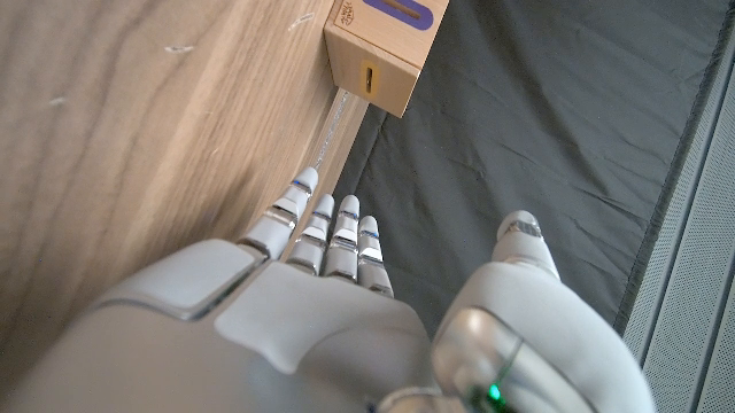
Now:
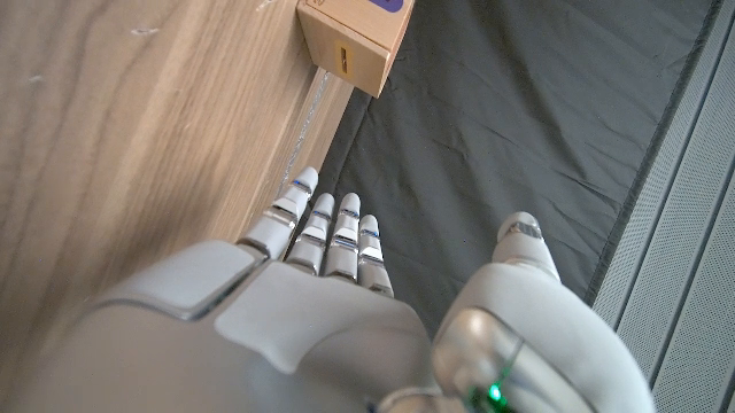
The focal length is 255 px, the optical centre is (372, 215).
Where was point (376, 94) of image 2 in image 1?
[399, 113]
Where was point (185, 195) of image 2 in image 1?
[208, 225]
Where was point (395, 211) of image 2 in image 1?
[411, 231]
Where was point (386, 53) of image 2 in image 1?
[416, 71]
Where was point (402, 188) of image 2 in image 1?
[417, 208]
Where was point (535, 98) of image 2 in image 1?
[550, 114]
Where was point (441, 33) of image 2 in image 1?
[452, 54]
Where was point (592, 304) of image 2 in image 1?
[624, 327]
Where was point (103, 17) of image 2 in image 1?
[137, 33]
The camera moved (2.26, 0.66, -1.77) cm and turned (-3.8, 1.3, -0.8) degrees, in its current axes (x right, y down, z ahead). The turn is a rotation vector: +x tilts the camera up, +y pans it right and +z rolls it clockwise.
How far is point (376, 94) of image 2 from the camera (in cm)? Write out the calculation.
Match in image 1: (399, 113)
Lens distortion: small, but non-square pixels can throw off triangulation
Depth by eye: about 30.9 cm
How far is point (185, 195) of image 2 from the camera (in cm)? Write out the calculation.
Match in image 1: (208, 225)
Lens distortion: small
Without the rotation = (208, 225) rotated by (3.8, -1.3, 0.8) degrees = (200, 206)
Disparity in x = 200 - 185 = 15 px
Pixels from centre = 200 - 372 = -172 px
Depth = (focal length * move right - pixels from centre * move ahead) / disparity = (255 * 2.26 - (-172) * (-1.77)) / 15 = (576.3 - 304.44) / 15 = 271.86 / 15 = 18.1 cm
